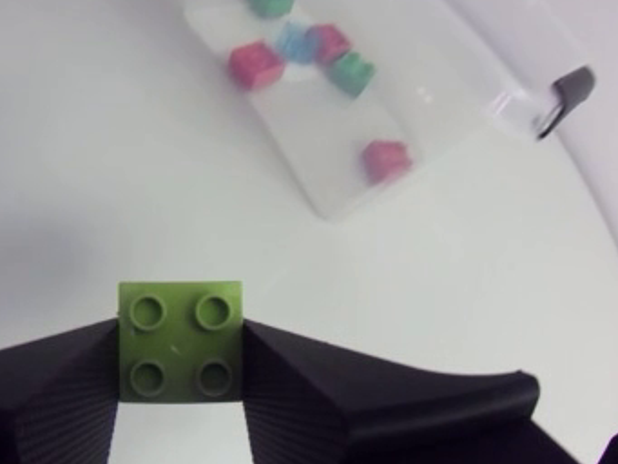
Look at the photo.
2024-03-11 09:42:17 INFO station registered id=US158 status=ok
Quick one: depth of the point at (x=332, y=0)?
Around 187 mm
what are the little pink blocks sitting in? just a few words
a clear or whitish plastic container
What is the distance between the camera and the point at (x=463, y=276)?
Around 336 mm
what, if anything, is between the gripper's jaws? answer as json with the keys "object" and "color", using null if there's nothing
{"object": "toy brick", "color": "green"}
quick q: the green brick at (x=180, y=341) farther from cam than the point at (x=223, y=457)? Reply YES or NO.
NO
What's the straight distance from the point at (x=174, y=425) over to the green brick at (x=180, y=341)?
Around 138 mm
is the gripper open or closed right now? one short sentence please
it's closed on a block.
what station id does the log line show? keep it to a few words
US158
